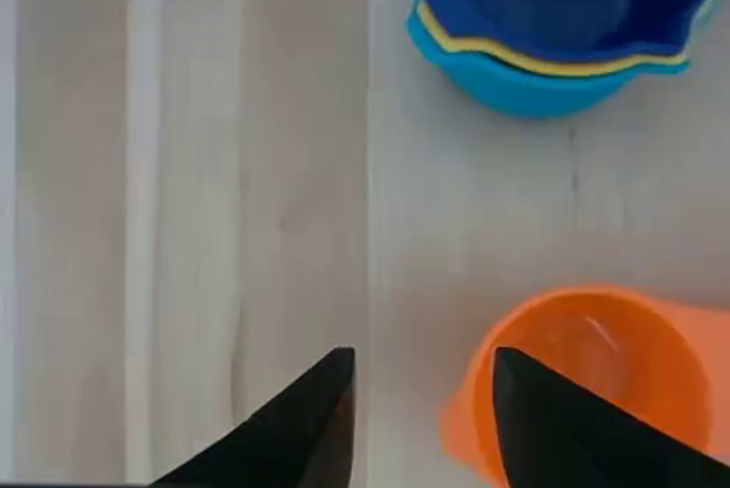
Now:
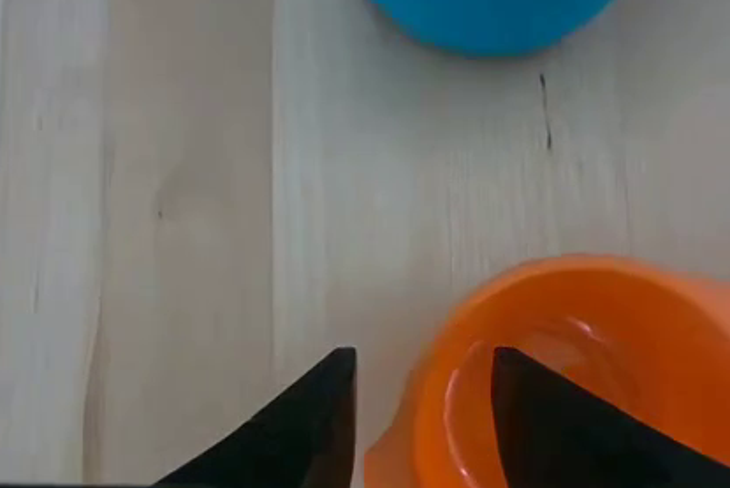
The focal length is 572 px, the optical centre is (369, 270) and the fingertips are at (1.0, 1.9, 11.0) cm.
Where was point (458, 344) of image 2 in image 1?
[500, 340]
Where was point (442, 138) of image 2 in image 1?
[493, 179]
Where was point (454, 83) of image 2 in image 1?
[505, 136]
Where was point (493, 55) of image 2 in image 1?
[534, 119]
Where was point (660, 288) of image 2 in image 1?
[644, 309]
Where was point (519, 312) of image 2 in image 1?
[547, 315]
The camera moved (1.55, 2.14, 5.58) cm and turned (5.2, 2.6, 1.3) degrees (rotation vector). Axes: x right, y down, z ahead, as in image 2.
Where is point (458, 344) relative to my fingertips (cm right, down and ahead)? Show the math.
In image 1: (500, 340)
Lens distortion: small
Without the rotation = (500, 340) rotated by (-5.2, -2.6, -1.3) degrees = (477, 390)
Parallax in y = 390 - 344 = 46 px
Pixels from centre = 390 - 270 = 120 px
Depth = (focal length * move down - pixels from centre * move ahead) / parallax = (572 * 2.14 - 120 * 5.58) / 46 = (1224.08 - 669.6) / 46 = 554.48 / 46 = 12.1 cm
Right of the camera = (x - centre x) * depth / focal length = (458 - 369) * 12.1 / 572 = 1.9 cm
Down from the camera = (y - centre y) * depth / focal length = (344 - 270) * 12.1 / 572 = 1.6 cm
From the fingertips = (right, down, depth) - fingertips = (1.9, 1.6, 12.1) - (1.0, 1.9, 11.0) = (0.9, -0.3, 1.1) cm
Between the fingers? maybe
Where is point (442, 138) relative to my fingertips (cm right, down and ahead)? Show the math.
In image 1: (493, 179)
Lens distortion: small
Without the rotation = (493, 179) rotated by (-5.2, -2.6, -1.3) degrees = (463, 230)
Parallax in y = 230 - 138 = 92 px
Pixels from centre = 230 - 270 = -40 px
Depth = (focal length * move down - pixels from centre * move ahead) / parallax = (572 * 2.14 - (-40) * 5.58) / 92 = (1224.08 - (-223.2)) / 92 = 1447.28 / 92 = 15.7 cm
Right of the camera = (x - centre x) * depth / focal length = (442 - 369) * 15.7 / 572 = 2.0 cm
Down from the camera = (y - centre y) * depth / focal length = (138 - 270) * 15.7 / 572 = -3.6 cm
From the fingertips = (right, down, depth) - fingertips = (2.0, -3.6, 15.7) - (1.0, 1.9, 11.0) = (1.0, -5.5, 4.7) cm
Between the fingers? no
